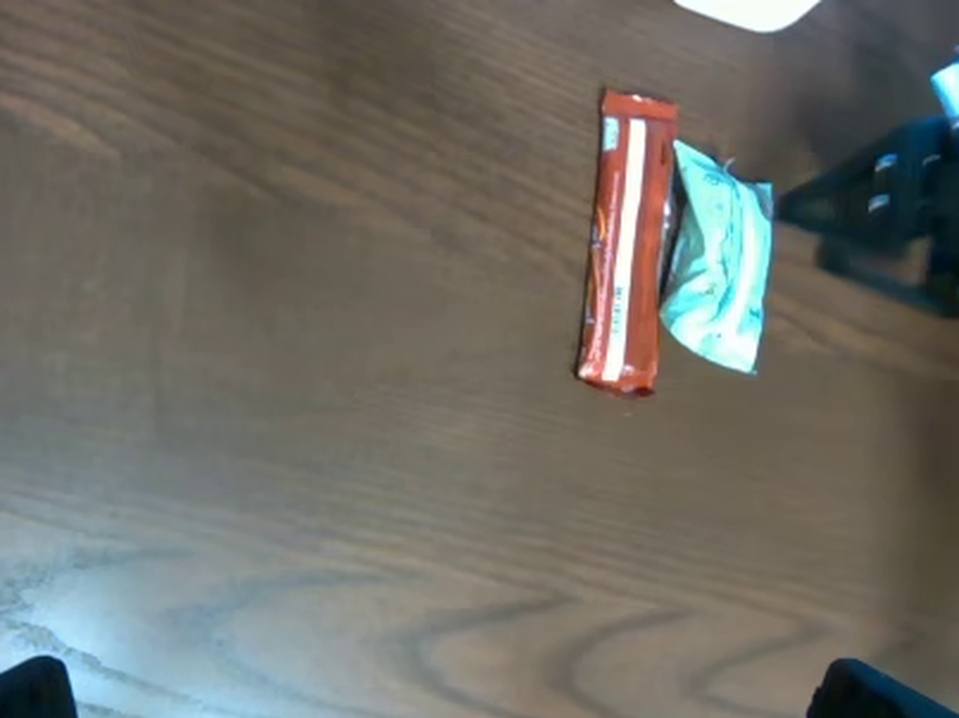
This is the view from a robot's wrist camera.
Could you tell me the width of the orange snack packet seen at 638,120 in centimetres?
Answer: 4.0 cm
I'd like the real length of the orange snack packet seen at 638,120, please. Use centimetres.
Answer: 17.4 cm
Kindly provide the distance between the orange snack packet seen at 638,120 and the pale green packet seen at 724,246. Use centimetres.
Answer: 9.0 cm
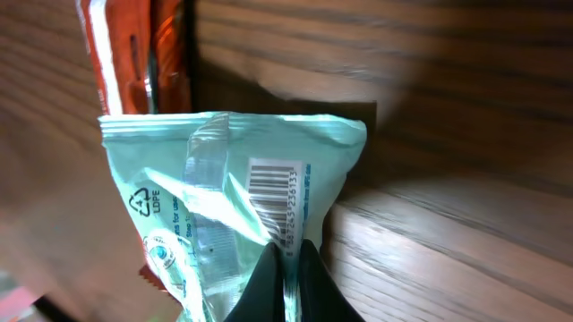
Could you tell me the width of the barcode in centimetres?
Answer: 1.3 cm
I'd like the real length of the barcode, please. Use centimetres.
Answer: 2.2 cm
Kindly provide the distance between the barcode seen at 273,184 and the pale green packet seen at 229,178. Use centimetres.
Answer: 1.4 cm
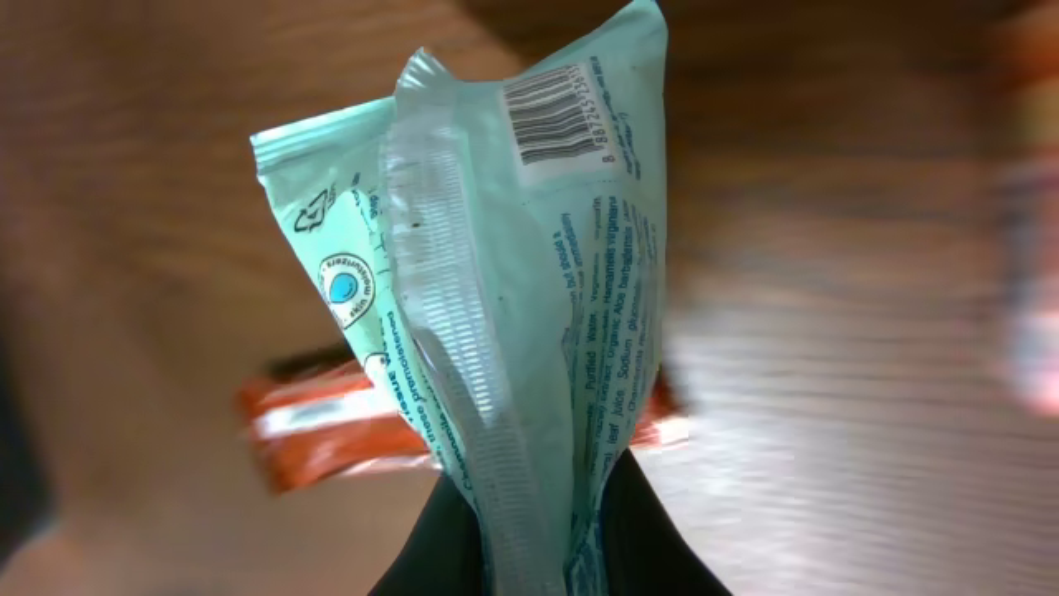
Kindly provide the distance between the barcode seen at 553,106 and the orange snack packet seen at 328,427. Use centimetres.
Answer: 16.9 cm
